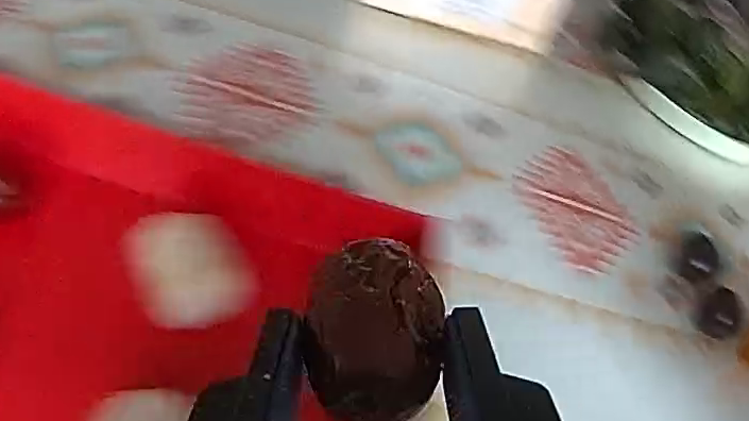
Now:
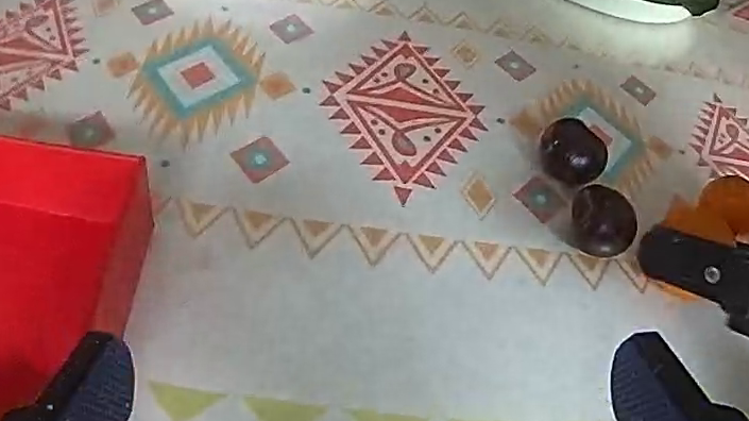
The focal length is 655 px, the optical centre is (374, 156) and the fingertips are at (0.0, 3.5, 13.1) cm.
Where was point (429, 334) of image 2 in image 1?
[615, 384]
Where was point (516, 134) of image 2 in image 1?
[651, 239]
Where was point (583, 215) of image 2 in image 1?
[712, 307]
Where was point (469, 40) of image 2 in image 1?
[610, 156]
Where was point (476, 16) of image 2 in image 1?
[612, 135]
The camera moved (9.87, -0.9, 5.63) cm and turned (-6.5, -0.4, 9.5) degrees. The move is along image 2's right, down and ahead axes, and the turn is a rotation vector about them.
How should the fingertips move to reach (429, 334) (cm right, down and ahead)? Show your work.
Match in image 1: (615, 384)
Lens distortion: too large to triangulate
Estimated depth ≈ 20.9 cm
Right of the camera = (x - centre x) · depth / focal length = (429 - 374) · 20.9 / 655 = 1.8 cm
Down from the camera = (y - centre y) · depth / focal length = (334 - 156) · 20.9 / 655 = 5.7 cm
From the fingertips = (right, down, depth) - fingertips = (1.8, 5.7, 20.9) - (0.0, 3.5, 13.1) = (1.8, 2.2, 7.8) cm
Between the fingers? no
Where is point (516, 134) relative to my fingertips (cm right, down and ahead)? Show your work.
Match in image 1: (651, 239)
Lens distortion: too large to triangulate
Estimated depth ≈ 28.8 cm
Right of the camera ≈ 6.4 cm
Down from the camera ≈ -1.0 cm
From the fingertips = (right, down, depth) - fingertips = (6.4, -1.0, 28.8) - (0.0, 3.5, 13.1) = (6.4, -4.5, 15.7) cm
Between the fingers? no
